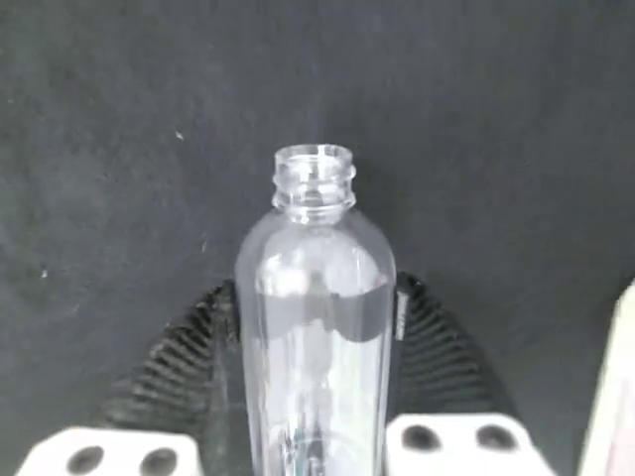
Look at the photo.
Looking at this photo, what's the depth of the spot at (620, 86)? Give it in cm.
Approximately 12.8 cm.

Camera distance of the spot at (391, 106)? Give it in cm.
12.7 cm.

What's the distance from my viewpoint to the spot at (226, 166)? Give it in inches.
It's about 5.2 in away.

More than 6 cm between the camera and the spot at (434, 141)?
yes

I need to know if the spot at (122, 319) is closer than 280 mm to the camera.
yes

